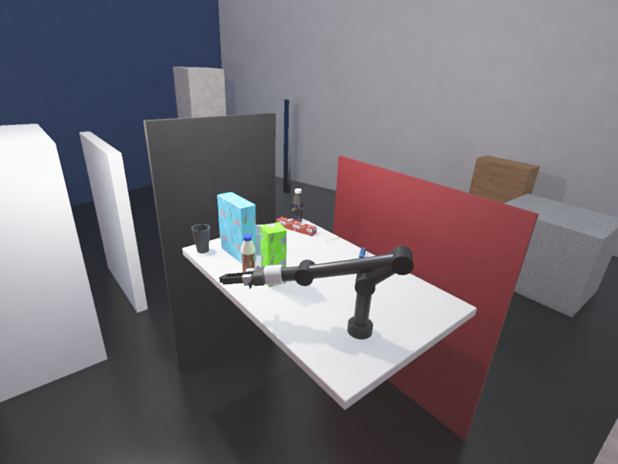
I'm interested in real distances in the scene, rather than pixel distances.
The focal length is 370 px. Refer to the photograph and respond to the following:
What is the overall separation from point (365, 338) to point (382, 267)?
0.23 meters

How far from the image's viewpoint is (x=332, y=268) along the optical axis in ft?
3.38

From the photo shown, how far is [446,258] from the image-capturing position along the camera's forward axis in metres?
1.57

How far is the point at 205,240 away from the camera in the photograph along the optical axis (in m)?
1.47

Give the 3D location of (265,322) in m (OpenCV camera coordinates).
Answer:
(-0.131, 0.271, 1.118)

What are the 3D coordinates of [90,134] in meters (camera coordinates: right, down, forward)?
(-1.476, -0.661, 2.512)

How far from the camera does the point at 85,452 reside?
1611mm

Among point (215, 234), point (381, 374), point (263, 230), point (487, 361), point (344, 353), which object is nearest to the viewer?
point (381, 374)

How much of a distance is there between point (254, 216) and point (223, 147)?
0.53 m

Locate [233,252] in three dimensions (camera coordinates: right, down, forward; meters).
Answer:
(-0.295, 0.080, 1.455)

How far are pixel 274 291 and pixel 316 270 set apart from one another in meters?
0.27

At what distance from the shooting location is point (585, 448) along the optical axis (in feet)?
5.65

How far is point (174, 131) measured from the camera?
1.56 metres

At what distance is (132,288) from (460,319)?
2.05m

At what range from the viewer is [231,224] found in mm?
1411

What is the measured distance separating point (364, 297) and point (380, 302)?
238 millimetres

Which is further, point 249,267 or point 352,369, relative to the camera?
point 249,267

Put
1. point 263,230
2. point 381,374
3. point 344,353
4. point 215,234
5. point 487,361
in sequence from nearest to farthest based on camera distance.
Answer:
1. point 381,374
2. point 344,353
3. point 263,230
4. point 487,361
5. point 215,234

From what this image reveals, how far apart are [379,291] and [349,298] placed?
0.12 meters

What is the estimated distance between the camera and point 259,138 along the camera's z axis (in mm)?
1837

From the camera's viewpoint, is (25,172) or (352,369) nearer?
(352,369)

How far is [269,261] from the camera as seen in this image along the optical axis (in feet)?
4.10

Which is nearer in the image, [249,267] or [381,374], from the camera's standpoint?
[381,374]
